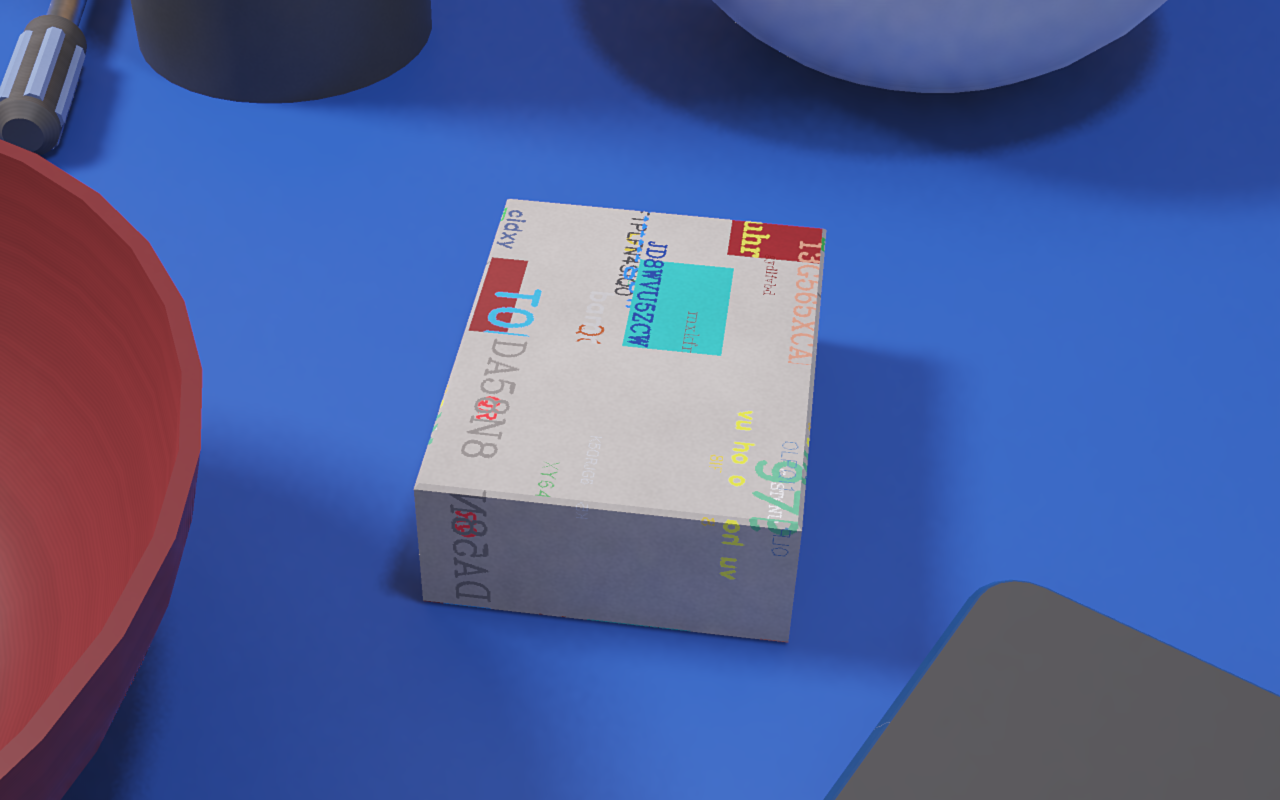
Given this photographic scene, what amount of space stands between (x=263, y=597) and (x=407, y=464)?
0.041 meters

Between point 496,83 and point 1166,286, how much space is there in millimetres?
171

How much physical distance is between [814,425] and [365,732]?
0.111 meters

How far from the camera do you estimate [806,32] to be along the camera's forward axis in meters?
0.404

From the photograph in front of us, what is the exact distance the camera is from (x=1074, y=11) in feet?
1.271

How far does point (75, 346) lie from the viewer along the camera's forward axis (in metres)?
0.296

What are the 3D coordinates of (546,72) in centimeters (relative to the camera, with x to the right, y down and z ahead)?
(-2.4, -8.3, 44.4)

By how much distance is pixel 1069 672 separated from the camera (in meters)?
0.289

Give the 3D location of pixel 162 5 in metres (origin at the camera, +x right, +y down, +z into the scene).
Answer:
(-0.115, -0.095, 0.421)

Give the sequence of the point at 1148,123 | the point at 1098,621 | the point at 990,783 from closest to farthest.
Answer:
the point at 990,783 < the point at 1098,621 < the point at 1148,123

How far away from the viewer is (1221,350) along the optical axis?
1.204 feet

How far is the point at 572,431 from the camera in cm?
30.0

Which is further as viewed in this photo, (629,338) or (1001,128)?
(1001,128)

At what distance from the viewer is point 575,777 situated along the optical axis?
0.281 meters

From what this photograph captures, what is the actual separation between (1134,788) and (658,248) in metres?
0.135

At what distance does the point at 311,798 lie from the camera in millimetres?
277

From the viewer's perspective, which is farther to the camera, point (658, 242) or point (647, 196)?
point (647, 196)
